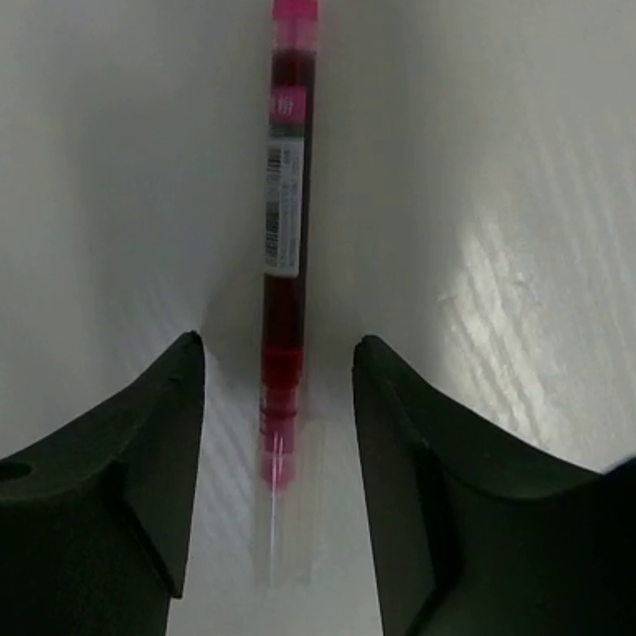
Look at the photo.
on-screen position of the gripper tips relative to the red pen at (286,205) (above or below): below
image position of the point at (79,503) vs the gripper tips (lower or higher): lower
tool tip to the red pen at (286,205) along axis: 18 mm
